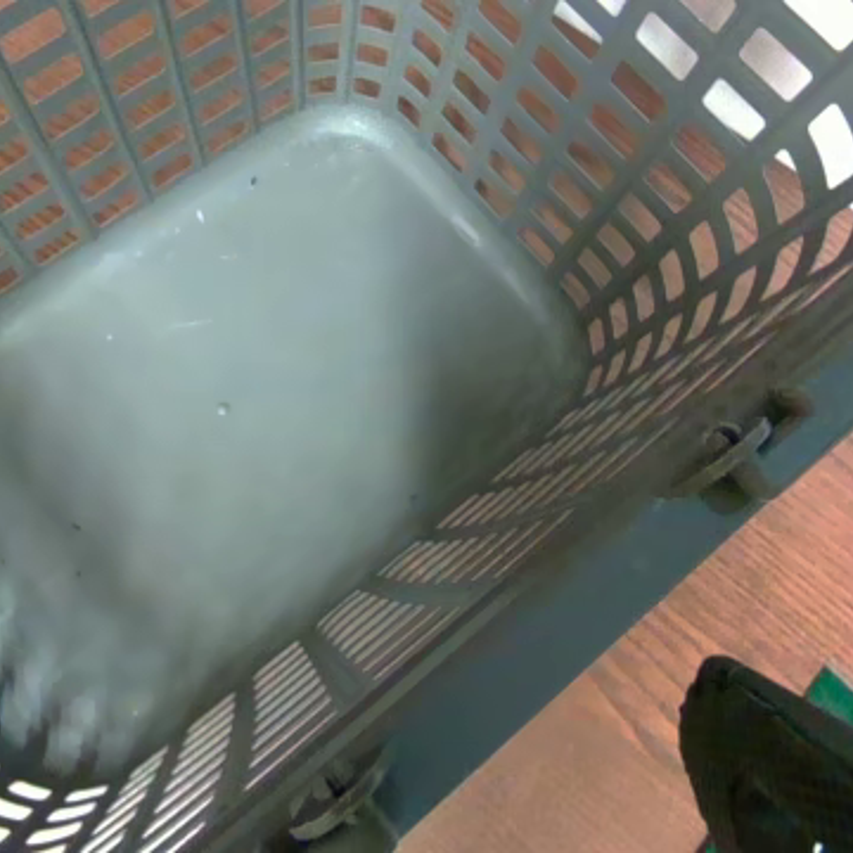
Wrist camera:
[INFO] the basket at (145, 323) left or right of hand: Left
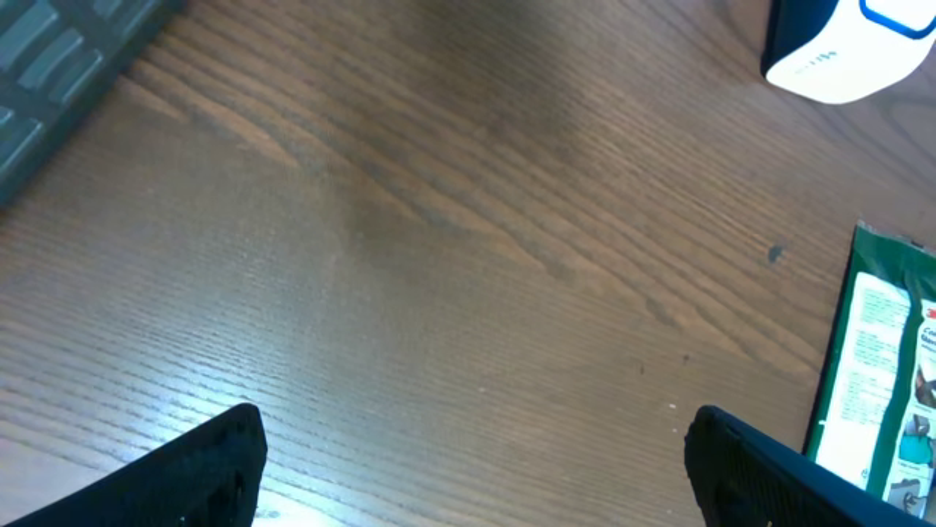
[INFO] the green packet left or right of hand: Right
